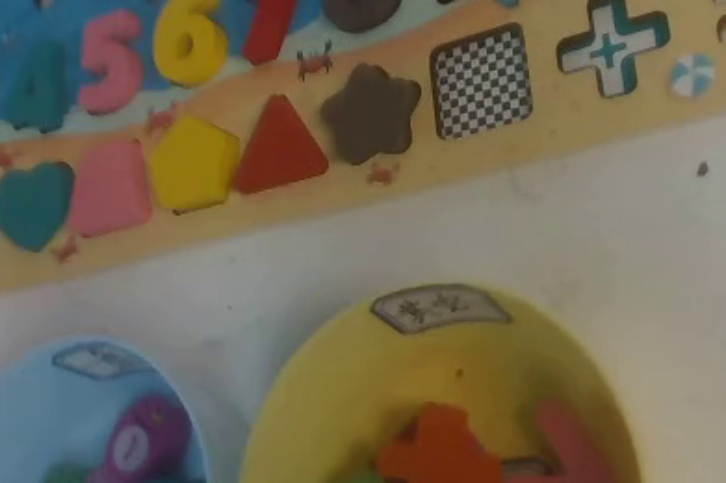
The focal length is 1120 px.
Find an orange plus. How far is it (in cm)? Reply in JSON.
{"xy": [442, 463], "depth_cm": 32.0}
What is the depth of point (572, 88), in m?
0.357
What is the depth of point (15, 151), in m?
0.474
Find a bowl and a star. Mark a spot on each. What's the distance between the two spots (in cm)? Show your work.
Bowl: pixel (470, 348), depth ≈ 33.9 cm
Star: pixel (368, 114), depth ≈ 38.5 cm
Offset in the image plane ≈ 8.3 cm
Depth offset = 38.5 - 33.9 = 4.6 cm
Distance = √(offset in the image plane² + depth offset²) = √(8.3² + 4.6²) = 9.5 cm
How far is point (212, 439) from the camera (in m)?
0.341
